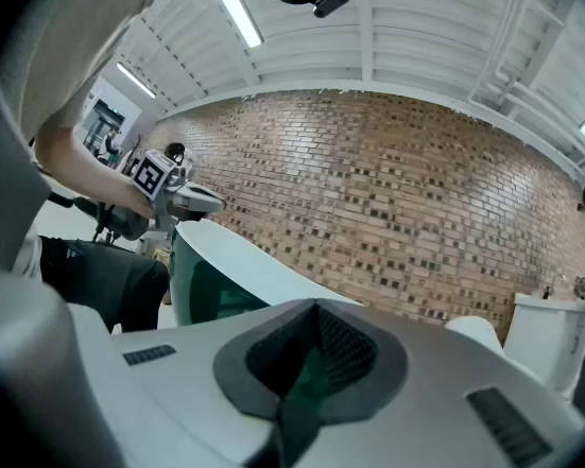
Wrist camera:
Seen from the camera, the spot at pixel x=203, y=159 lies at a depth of 1.98 metres.
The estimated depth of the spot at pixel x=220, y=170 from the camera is 1.75 metres.
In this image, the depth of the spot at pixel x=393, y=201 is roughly 0.97 metres.
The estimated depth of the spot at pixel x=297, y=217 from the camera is 1.23 metres.
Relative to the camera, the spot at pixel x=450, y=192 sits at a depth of 0.80 metres.
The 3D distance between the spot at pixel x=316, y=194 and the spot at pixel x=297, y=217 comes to 0.23 metres.
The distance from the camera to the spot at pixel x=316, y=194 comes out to 1.21 metres.
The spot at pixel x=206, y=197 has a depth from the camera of 0.32 metres.
